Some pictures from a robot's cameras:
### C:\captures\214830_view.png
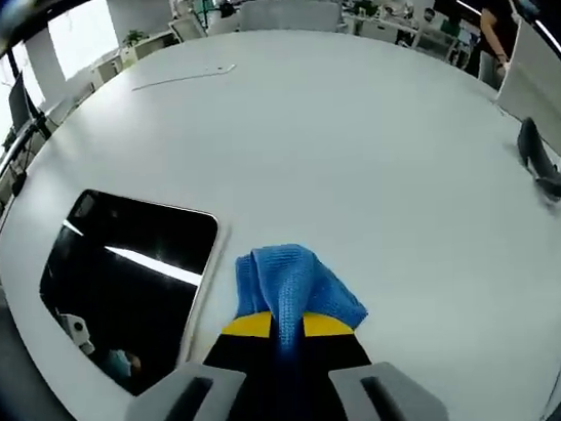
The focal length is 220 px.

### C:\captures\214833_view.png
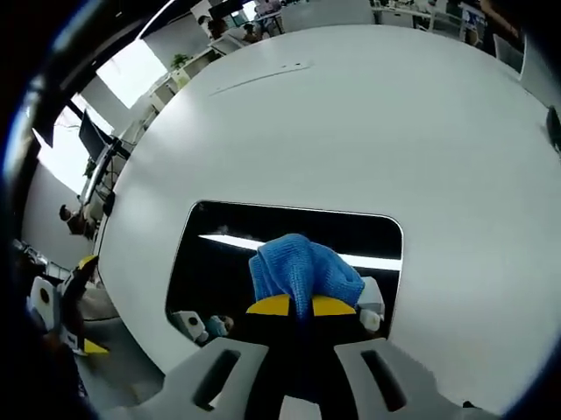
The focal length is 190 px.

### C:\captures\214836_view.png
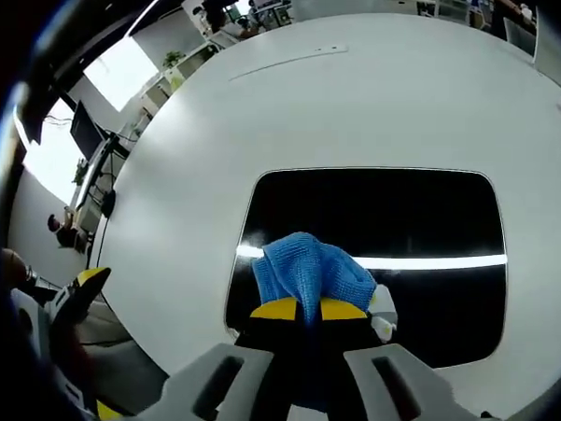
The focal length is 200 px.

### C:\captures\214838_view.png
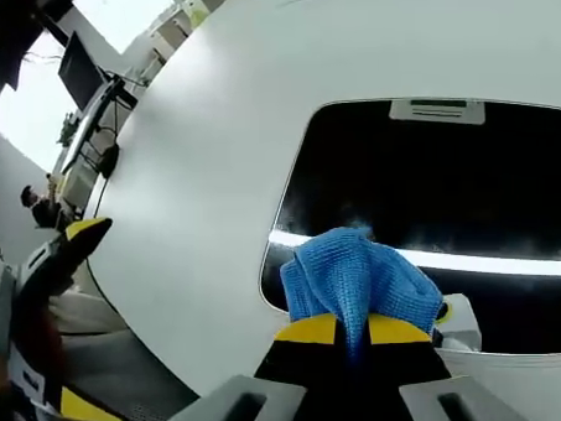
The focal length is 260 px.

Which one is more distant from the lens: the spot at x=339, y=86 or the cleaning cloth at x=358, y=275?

the spot at x=339, y=86

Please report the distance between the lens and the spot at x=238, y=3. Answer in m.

0.618 metres

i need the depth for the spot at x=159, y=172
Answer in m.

0.334 metres

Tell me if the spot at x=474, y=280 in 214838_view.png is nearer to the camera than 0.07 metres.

nope

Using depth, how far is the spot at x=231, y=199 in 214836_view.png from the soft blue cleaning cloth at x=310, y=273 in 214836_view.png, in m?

0.139 metres

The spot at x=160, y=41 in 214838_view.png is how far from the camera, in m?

3.425 metres

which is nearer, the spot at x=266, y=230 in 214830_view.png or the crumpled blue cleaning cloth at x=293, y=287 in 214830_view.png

the crumpled blue cleaning cloth at x=293, y=287 in 214830_view.png

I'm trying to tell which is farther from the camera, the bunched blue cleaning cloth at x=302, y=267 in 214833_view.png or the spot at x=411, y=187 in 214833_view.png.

the spot at x=411, y=187 in 214833_view.png

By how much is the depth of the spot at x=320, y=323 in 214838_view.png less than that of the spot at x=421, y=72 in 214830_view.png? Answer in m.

0.307 metres

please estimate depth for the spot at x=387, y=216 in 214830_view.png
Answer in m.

0.160 metres

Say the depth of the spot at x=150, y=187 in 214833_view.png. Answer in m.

0.299 metres

